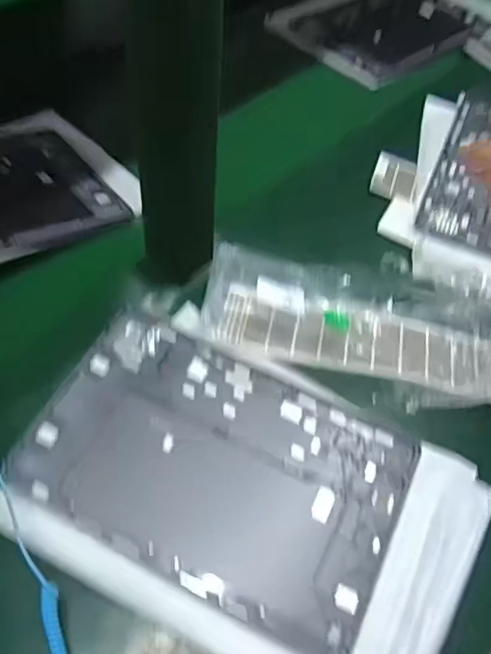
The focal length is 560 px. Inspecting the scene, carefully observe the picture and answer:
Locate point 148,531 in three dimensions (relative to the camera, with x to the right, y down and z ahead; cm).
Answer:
(-6.3, 13.4, 35.6)

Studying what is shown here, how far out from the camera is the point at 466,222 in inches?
22.74

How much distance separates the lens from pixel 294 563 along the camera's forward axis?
36.0cm

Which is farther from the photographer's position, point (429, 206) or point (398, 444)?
point (429, 206)

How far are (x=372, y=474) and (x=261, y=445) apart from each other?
82mm

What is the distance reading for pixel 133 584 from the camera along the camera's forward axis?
0.338 m

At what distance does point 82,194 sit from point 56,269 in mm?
110

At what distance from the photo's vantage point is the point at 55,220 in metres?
0.523

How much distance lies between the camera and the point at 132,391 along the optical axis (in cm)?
41.6

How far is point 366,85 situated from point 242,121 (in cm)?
16.7

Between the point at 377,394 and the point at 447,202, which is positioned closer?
the point at 377,394

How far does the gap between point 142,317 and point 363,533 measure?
0.234 metres

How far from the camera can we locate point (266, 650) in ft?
1.074

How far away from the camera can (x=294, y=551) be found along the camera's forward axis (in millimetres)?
365

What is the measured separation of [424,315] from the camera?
487 millimetres

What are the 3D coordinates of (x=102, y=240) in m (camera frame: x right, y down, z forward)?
(-0.130, -0.078, 0.510)

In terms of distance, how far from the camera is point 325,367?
0.456 m

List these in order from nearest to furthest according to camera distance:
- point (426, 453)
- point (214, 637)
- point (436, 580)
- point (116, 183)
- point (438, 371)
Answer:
point (214, 637) → point (436, 580) → point (426, 453) → point (438, 371) → point (116, 183)

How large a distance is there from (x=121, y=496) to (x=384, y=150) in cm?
48.0

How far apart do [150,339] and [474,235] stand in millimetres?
335

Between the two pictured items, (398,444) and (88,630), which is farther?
(398,444)

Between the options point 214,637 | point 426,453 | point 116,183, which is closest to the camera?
point 214,637

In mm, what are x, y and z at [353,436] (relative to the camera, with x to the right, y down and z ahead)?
(80, 82, 416)
